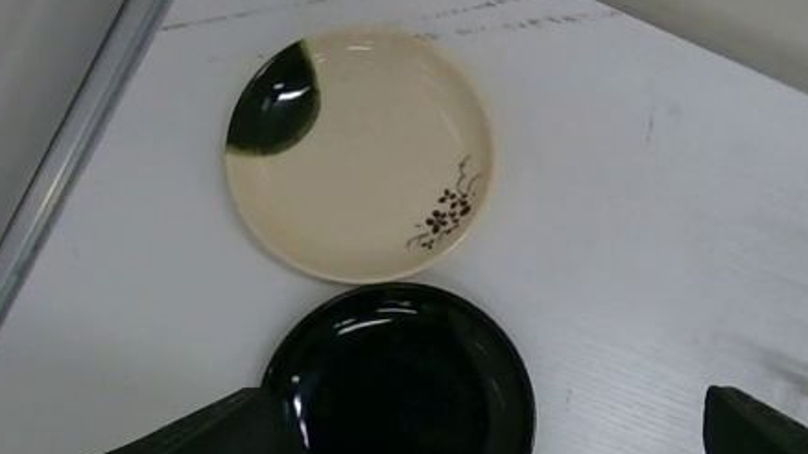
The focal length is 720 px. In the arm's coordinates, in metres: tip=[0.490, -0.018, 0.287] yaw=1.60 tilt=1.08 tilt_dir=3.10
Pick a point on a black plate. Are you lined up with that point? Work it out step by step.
Black plate: at (399, 418)
Spot straight below the gripper: (443, 437)
Error right in the image: about -0.024 m
Error up in the image: about 0.010 m
Image right, in the arm's axes = (cos(yaw), sin(yaw)) = (cos(1.60), sin(1.60)) = (-0.029, 1.000)
Image up, in the arm's axes = (-sin(yaw), cos(yaw)) = (-1.000, -0.029)
Move = error right * image right + error up * image up = -0.024 * (-0.029, 1.000) + 0.010 * (-1.000, -0.029) = (-0.009, -0.024) m
Target = tip + move = (0.490, -0.018) + (-0.009, -0.024) = (0.481, -0.042) m
Length of the move = sqrt((-0.009)^2 + (-0.024)^2) = 0.026 m
Lined up (within 0.02 m)? 0.026 >= 0.02, so no
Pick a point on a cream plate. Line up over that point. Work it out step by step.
Cream plate: at (362, 152)
Spot straight below the gripper: (443, 437)
Error right in the image: about -0.048 m
Error up in the image: about 0.164 m
Image right, in the arm's axes = (cos(yaw), sin(yaw)) = (cos(1.60), sin(1.60)) = (-0.029, 1.000)
Image up, in the arm's axes = (-sin(yaw), cos(yaw)) = (-1.000, -0.029)
Move = error right * image right + error up * image up = -0.048 * (-0.029, 1.000) + 0.164 * (-1.000, -0.029) = (-0.163, -0.053) m
Target = tip + move = (0.490, -0.018) + (-0.163, -0.053) = (0.327, -0.071) m
Length of the move = sqrt((-0.163)^2 + (-0.053)^2) = 0.171 m
Lined up to begin with (within 0.02 m)? 0.171 >= 0.02, so no
